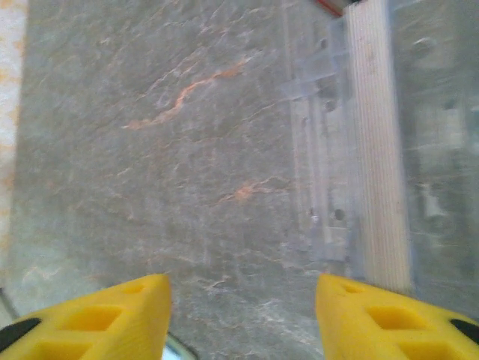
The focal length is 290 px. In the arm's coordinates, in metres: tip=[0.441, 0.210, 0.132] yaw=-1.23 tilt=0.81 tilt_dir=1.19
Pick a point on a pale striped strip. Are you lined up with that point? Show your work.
Pale striped strip: at (377, 150)
Spot straight below the gripper: (354, 241)
Error right in the image ≈ 0.036 m
Error up in the image ≈ 0.042 m
Image right, in the arm's axes = (cos(yaw), sin(yaw)) = (cos(-1.23), sin(-1.23)) = (0.334, -0.942)
Image up, in the arm's axes = (-sin(yaw), cos(yaw)) = (0.942, 0.334)
Move = error right × image right + error up × image up = 0.036 × (0.334, -0.942) + 0.042 × (0.942, 0.334) = (0.052, -0.020) m
Target = tip + move = (0.441, 0.210) + (0.052, -0.020) = (0.493, 0.190) m
Length of the move = √(0.052² + (-0.020)²) = 0.056 m
Lined up (within 0.02 m)? 0.056 ≥ 0.02, so no
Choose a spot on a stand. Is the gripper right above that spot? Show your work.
Stand: at (322, 150)
Spot straight below the gripper: (354, 241)
Error right in the image ≈ -0.020 m
Error up in the image ≈ 0.058 m
Image right, in the arm's axes = (cos(yaw), sin(yaw)) = (cos(-1.23), sin(-1.23)) = (0.334, -0.942)
Image up, in the arm's axes = (-sin(yaw), cos(yaw)) = (0.942, 0.334)
Move = error right × image right + error up × image up = -0.020 × (0.334, -0.942) + 0.058 × (0.942, 0.334) = (0.048, 0.038) m
Target = tip + move = (0.441, 0.210) + (0.048, 0.038) = (0.489, 0.248) m
Length of the move = √(0.048² + 0.038²) = 0.061 m
Lined up (within 0.02 m)? 0.061 ≥ 0.02, so no
